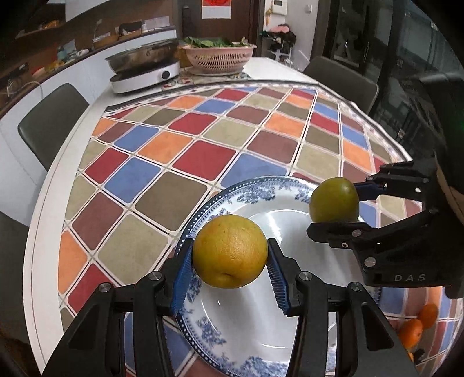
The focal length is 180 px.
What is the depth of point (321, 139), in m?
0.284
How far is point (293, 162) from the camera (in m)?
0.242
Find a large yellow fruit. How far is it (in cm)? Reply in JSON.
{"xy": [229, 255], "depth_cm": 8.7}
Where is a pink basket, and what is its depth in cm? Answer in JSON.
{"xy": [210, 59], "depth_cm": 41.3}
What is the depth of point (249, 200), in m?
0.190
